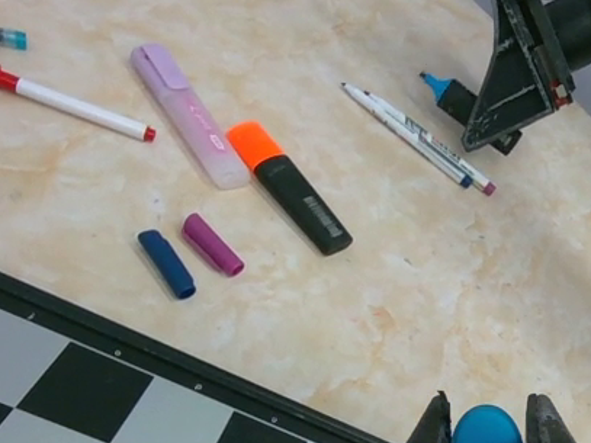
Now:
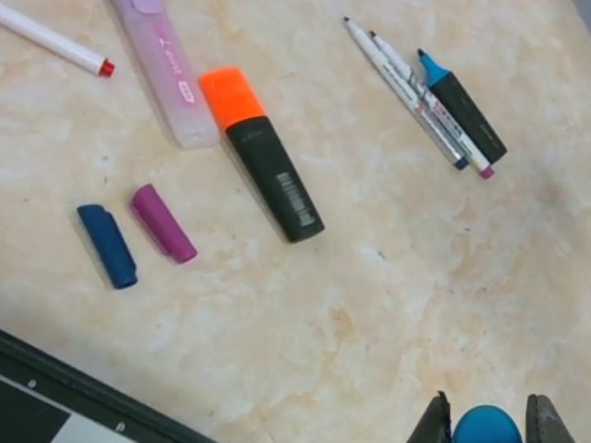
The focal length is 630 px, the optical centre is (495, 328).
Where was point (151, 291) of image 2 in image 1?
[208, 300]
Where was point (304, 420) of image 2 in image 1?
[363, 401]
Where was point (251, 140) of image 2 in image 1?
[276, 174]
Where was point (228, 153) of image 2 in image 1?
[258, 190]
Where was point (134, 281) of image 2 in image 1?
[193, 290]
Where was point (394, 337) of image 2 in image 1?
[433, 328]
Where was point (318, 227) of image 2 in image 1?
[347, 238]
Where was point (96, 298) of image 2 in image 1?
[162, 308]
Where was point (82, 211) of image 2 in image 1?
[142, 238]
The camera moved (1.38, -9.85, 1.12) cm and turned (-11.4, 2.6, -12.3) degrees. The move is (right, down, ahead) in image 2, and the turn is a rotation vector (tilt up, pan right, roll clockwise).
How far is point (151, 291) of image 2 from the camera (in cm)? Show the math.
Match in image 1: (208, 300)
Lens distortion: small
With the camera's turn undone = (208, 300) rotated by (11.4, -2.6, 12.3) degrees = (188, 102)
Shift in y = 102 - 291 = -189 px
Pixels from centre = 102 - 328 = -226 px
Depth = (focal length · move down - pixels from centre · move ahead) / shift = (630 · (-9.85) - (-226) · 1.12) / (-189) = (-6205.5 - (-253.12)) / (-189) = -5952.38 / (-189) = 31.5 cm
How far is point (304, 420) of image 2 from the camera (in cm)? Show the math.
Match in image 1: (363, 401)
Lens distortion: small
With the camera's turn undone = (363, 401) rotated by (11.4, -2.6, 12.3) degrees = (334, 243)
Shift in y = 243 - 420 = -177 px
Pixels from centre = 243 - 328 = -85 px
Depth = (focal length · move down - pixels from centre · move ahead) / shift = (630 · (-9.85) - (-85) · 1.12) / (-177) = (-6205.5 - (-95.2)) / (-177) = -6110.3 / (-177) = 34.5 cm
